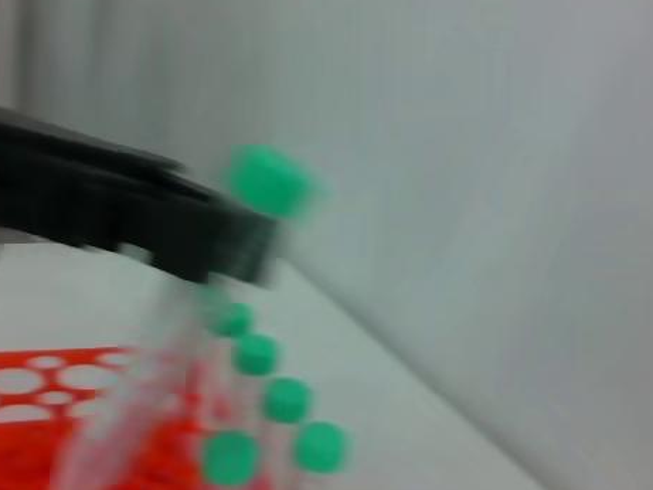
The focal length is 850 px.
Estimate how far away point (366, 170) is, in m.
0.654
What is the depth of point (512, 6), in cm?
52.8
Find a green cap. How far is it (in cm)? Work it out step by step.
Location: (228, 453)
Edge pixels: (203, 459), (258, 459)
Apparent span = 258 − 203 = 55 px
Physical span ≈ 1.9 cm
Distance from the camera = focal length × physical span / apparent span = 850 × 1.9 / 55 = 29.4 cm
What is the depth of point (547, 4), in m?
0.505
